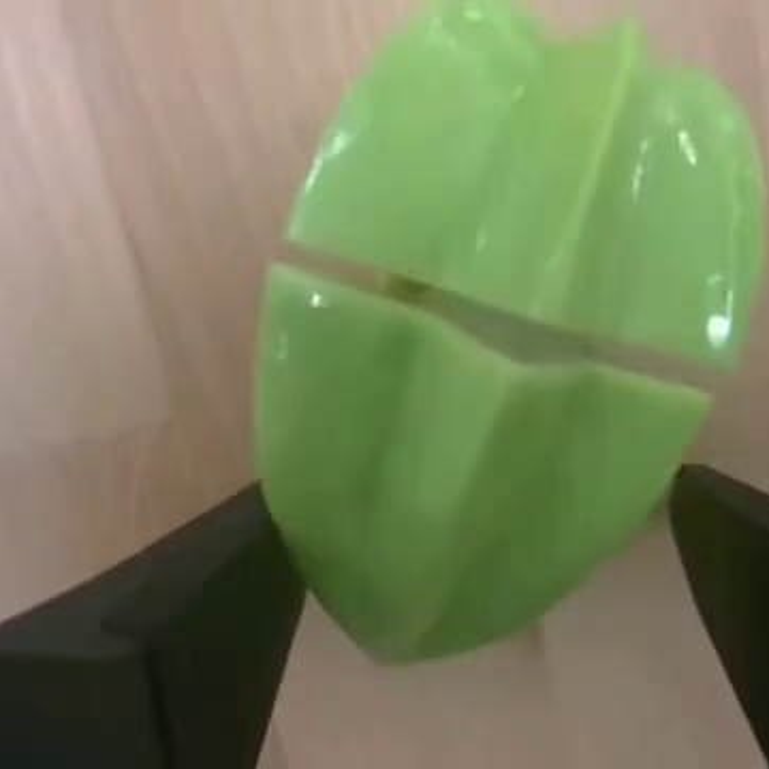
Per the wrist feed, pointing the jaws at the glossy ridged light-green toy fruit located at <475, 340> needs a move up.
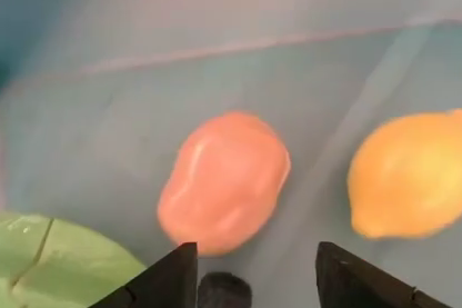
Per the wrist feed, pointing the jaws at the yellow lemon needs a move up.
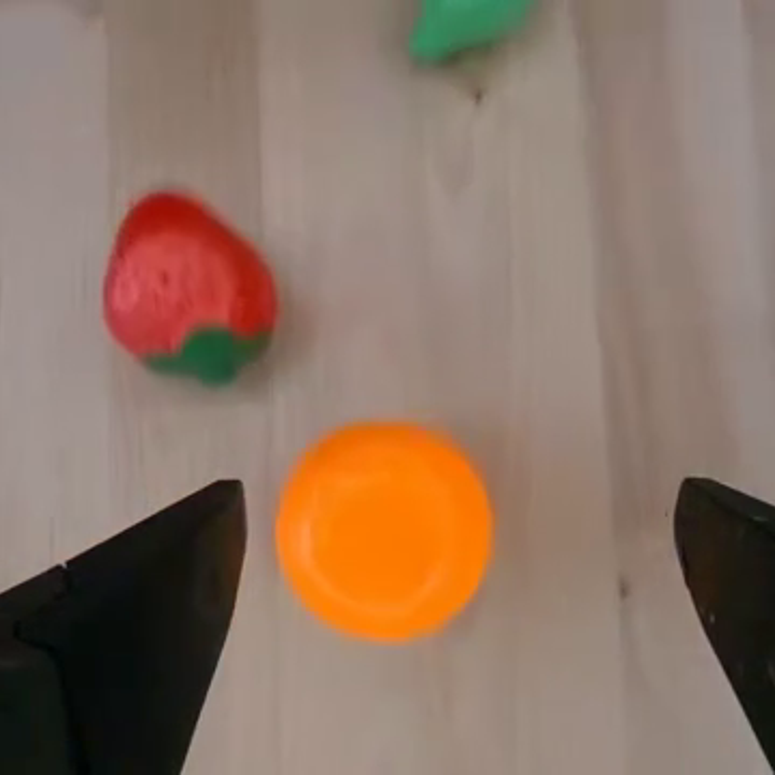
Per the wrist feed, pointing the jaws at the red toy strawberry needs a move up.
